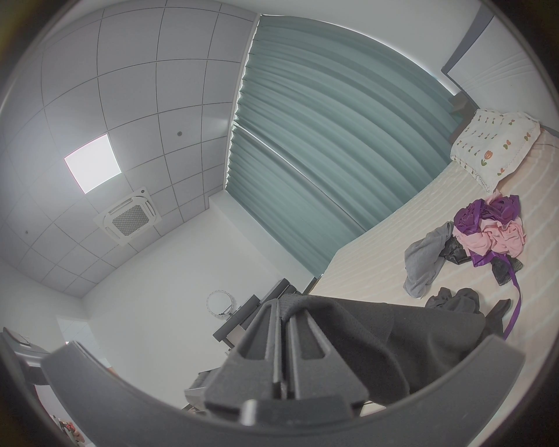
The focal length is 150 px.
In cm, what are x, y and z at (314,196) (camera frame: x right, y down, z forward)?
(48.6, -37.0, 202.4)

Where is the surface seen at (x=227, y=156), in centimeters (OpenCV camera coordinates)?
(-100.2, -131.4, 270.7)

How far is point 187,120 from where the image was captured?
156.9 centimetres

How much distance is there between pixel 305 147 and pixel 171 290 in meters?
3.332

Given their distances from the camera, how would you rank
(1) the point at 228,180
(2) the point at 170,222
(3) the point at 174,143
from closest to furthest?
1. (3) the point at 174,143
2. (2) the point at 170,222
3. (1) the point at 228,180

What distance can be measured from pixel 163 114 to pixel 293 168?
1.807 meters

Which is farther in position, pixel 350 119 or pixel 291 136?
pixel 291 136

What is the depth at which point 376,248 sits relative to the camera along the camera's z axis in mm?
968

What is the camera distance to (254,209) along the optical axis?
313.1 cm

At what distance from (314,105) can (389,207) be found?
1380 mm

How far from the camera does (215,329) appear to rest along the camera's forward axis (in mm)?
2288

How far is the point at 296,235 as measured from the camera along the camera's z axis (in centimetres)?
271.5

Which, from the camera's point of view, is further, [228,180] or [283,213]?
[228,180]

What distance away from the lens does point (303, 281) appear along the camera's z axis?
115.31 inches

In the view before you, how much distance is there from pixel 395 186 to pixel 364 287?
3.784 ft

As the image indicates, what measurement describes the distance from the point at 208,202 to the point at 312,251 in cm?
257.9

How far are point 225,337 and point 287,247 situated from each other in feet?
6.666

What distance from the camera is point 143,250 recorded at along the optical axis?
2.511 meters

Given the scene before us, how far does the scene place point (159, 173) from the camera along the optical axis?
1.815 m

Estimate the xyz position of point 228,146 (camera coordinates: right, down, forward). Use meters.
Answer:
(-0.941, -1.427, 2.530)

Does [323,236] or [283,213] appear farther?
[283,213]

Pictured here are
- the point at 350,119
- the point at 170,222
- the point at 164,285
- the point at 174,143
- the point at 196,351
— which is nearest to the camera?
the point at 350,119

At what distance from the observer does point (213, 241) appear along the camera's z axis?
309.0cm
